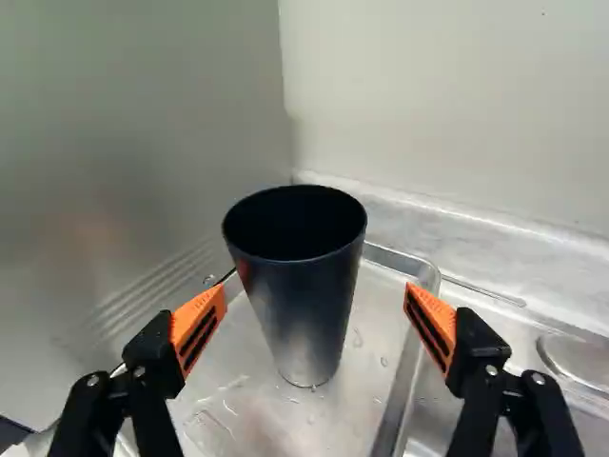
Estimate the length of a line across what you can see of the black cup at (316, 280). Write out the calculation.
Real span ≈ 14.2 cm
Opposite edges: (279, 186), (343, 345)
Apparent span = √((343 - 279)² + (345 - 186)²) = 171 px
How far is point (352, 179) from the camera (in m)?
0.36
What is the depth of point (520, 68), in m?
0.21
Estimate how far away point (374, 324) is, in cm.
26.0
